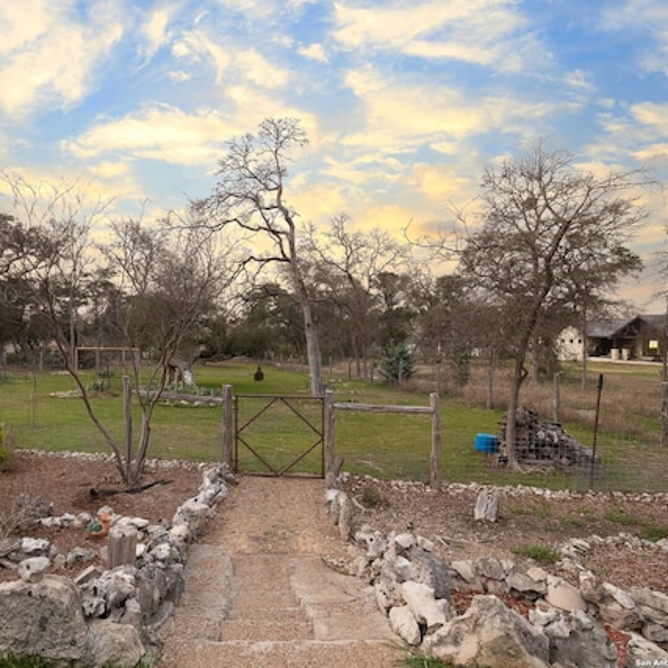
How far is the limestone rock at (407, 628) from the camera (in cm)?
422.3
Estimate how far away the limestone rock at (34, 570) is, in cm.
376.6
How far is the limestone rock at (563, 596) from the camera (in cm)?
470.3
